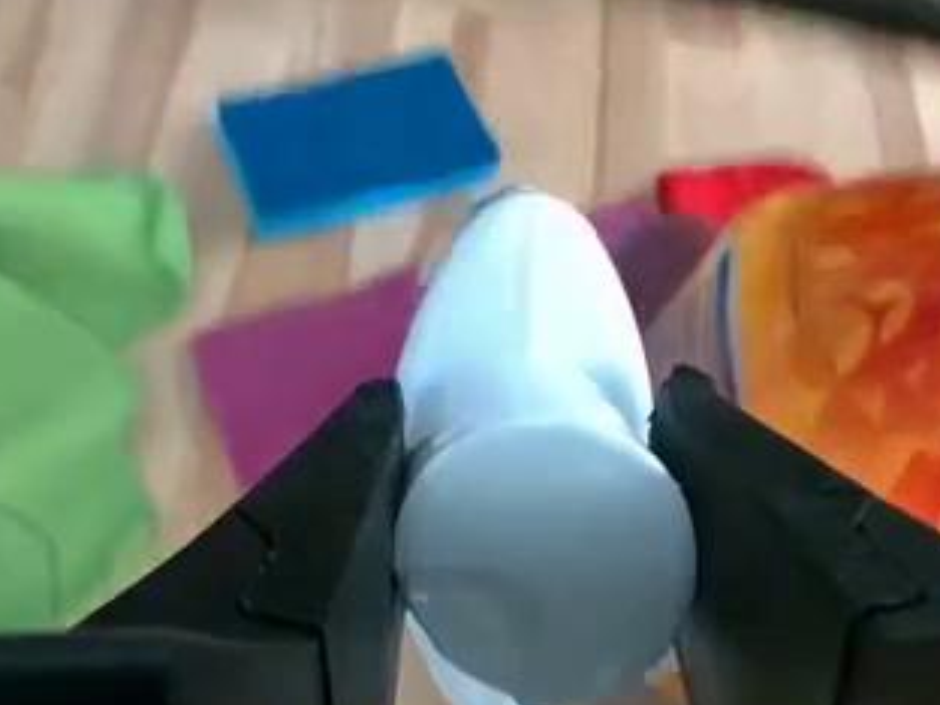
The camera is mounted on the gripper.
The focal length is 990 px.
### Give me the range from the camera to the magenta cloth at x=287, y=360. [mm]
359 mm.

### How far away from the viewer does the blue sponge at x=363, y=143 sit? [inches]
15.8 in.

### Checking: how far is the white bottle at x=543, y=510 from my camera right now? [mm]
83 mm.

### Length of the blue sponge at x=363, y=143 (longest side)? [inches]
4.1 in.

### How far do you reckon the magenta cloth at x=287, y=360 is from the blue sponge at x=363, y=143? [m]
0.097 m.

